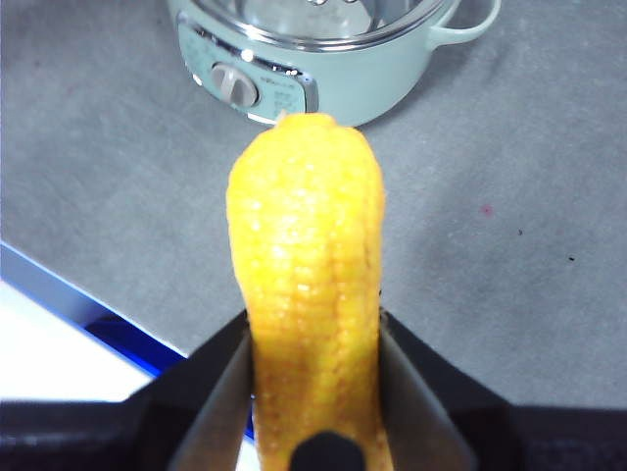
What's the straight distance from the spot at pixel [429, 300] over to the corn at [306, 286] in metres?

0.321

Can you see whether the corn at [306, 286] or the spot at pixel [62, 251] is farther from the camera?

spot at pixel [62, 251]

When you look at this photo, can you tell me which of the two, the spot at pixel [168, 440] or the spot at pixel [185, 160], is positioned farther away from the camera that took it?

spot at pixel [185, 160]

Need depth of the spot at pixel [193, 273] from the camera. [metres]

0.388

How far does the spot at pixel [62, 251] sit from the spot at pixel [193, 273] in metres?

0.112

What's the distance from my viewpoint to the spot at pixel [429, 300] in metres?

0.399

